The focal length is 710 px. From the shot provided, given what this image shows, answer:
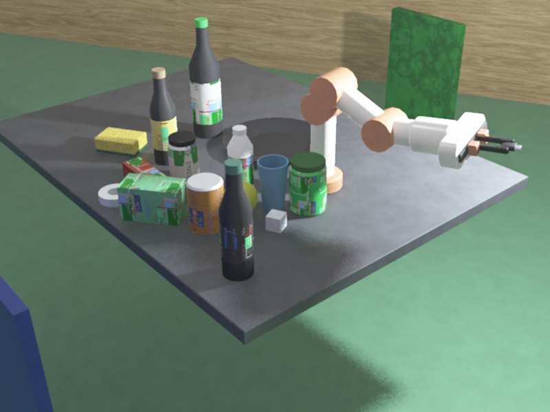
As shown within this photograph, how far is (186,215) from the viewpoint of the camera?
1.510 meters

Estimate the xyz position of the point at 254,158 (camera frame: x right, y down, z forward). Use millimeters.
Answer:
(-49, -115, 1712)

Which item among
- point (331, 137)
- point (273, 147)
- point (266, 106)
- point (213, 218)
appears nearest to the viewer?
point (213, 218)

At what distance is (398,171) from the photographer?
5.484 feet

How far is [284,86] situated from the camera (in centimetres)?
215.3

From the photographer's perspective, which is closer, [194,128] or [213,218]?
[213,218]

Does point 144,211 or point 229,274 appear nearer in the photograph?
point 229,274

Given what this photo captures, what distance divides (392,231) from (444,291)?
1.135 meters

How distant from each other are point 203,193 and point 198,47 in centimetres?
50.8

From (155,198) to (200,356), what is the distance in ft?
3.010

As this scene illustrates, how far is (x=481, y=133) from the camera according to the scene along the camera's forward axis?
1.329 metres

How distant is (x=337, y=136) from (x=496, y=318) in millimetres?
955

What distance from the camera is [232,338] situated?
229.8 centimetres

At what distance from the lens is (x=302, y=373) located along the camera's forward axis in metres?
2.157

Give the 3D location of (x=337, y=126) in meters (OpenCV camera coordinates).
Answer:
(0.168, -0.214, 1.897)

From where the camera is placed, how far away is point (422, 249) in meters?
2.721

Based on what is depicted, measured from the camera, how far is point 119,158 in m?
1.744
